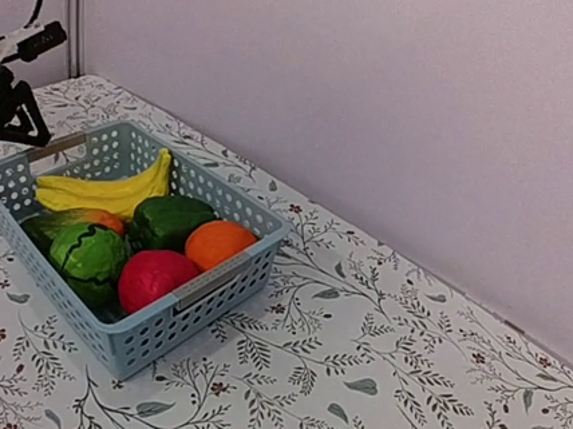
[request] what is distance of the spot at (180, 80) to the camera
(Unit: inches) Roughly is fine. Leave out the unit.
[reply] 29
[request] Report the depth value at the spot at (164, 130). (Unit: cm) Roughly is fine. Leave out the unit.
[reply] 73
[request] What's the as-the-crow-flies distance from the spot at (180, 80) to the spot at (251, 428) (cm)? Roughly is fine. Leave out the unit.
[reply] 58
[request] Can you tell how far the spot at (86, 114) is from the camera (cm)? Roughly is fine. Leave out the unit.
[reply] 74
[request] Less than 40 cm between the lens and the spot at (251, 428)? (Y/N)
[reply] Y
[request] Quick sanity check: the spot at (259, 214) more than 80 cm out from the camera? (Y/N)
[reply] N
